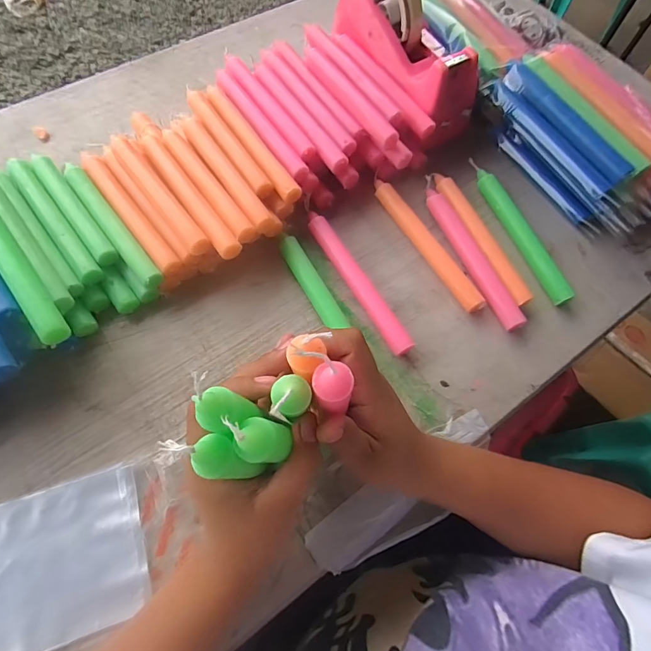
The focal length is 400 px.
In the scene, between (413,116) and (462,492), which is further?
(413,116)

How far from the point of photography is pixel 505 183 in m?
0.445

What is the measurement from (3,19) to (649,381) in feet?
7.803

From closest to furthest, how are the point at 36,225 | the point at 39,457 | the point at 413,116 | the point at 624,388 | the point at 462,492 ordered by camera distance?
1. the point at 462,492
2. the point at 39,457
3. the point at 36,225
4. the point at 413,116
5. the point at 624,388

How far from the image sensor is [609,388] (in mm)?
922

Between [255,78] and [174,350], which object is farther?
[255,78]

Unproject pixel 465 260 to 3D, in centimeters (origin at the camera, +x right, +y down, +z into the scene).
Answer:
(13.7, -6.4, 39.0)

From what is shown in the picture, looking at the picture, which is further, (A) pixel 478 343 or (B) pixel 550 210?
(B) pixel 550 210

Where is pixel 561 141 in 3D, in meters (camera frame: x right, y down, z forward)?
(0.225, -0.176, 0.380)

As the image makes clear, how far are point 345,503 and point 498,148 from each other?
407 millimetres

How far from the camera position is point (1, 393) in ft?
1.081

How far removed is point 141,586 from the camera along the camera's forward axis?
0.276 meters

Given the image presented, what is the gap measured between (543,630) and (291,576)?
16.2 centimetres

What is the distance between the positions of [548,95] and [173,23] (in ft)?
5.707

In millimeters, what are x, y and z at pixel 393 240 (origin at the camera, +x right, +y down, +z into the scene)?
(69, -87, 405)

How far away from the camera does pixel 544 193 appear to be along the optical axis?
42.3 cm

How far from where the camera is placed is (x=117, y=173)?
0.385 metres

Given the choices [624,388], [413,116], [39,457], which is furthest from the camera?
[624,388]

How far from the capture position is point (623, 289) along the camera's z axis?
39.6 centimetres

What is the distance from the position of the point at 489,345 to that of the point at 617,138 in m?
0.219

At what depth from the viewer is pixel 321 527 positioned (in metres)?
0.303

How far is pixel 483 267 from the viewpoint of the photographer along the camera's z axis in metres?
0.382

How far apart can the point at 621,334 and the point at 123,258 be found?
1.029 m
